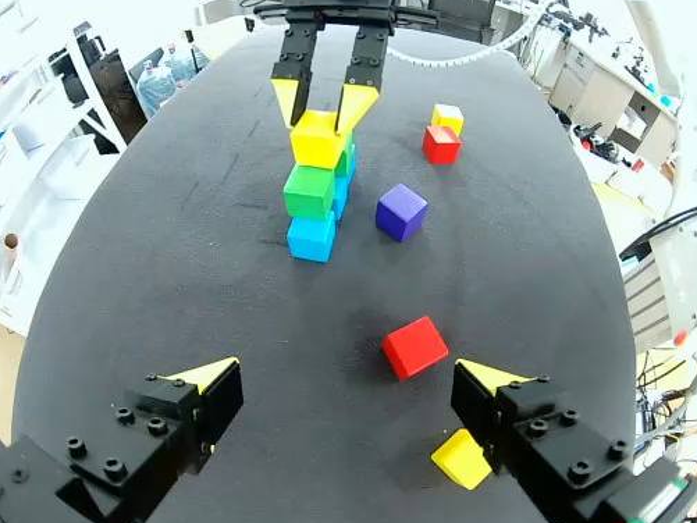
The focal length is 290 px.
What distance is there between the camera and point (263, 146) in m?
0.309

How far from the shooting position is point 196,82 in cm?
41.6

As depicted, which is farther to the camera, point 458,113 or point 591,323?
point 458,113

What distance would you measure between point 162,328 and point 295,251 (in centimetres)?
13.3

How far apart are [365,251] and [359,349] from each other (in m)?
0.082

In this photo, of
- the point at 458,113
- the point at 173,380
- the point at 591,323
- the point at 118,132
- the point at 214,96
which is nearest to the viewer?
the point at 173,380

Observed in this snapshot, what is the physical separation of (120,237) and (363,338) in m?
0.275

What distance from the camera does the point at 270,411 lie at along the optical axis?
0.179 metres

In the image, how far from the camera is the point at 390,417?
17.8 centimetres

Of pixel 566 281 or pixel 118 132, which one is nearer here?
pixel 566 281

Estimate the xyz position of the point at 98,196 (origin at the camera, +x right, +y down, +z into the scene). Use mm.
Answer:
(-336, -85, 279)

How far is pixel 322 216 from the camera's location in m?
0.210

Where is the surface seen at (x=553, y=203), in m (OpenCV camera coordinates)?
(0.238, -0.066, 0.276)

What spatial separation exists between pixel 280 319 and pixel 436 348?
0.114m

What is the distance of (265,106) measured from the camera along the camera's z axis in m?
0.354

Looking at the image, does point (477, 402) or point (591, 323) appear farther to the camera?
point (591, 323)

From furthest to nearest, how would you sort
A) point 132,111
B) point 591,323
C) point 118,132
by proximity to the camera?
point 132,111
point 118,132
point 591,323

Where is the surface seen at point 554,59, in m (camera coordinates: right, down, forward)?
(1.837, -1.782, 1.634)

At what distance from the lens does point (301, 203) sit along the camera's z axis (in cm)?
20.3

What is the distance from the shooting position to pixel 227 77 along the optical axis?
0.416 metres

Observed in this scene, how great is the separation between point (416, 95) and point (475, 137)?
0.115 meters

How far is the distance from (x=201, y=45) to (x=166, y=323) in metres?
1.730

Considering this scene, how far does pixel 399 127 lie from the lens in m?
0.329
